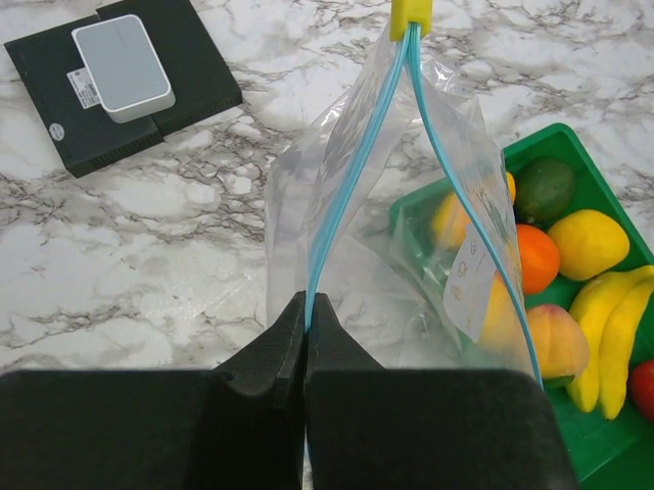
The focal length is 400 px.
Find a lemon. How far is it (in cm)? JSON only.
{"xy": [591, 242], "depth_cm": 41.2}
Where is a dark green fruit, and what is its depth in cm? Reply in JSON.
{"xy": [546, 183], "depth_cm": 43.3}
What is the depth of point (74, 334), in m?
0.392
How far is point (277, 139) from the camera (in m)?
0.466
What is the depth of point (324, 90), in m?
0.489
